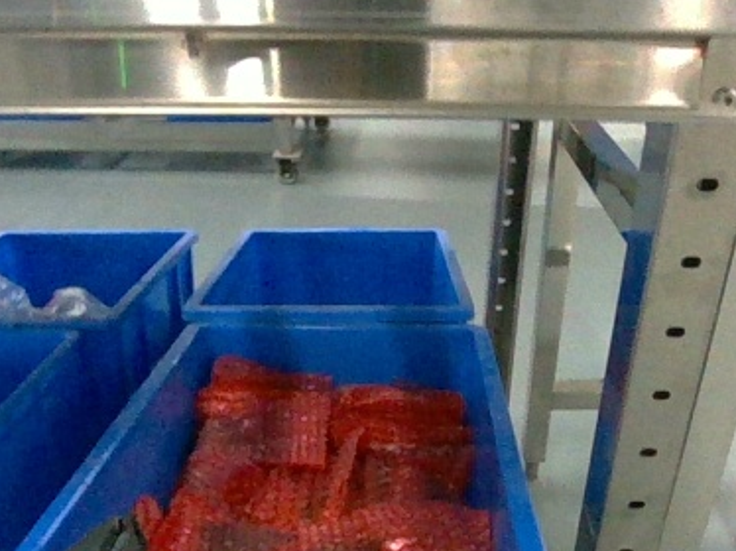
Query: I'd like the distance from the camera to pixel x=435, y=494. (Unit: cm)
Result: 78.8
Query: Which of the two, pixel x=288, y=380 or pixel x=455, y=512, is further from the camera?
Result: pixel x=288, y=380
Query: Which is the closer of the two, pixel x=567, y=213 or pixel x=282, y=467?
Result: pixel x=282, y=467
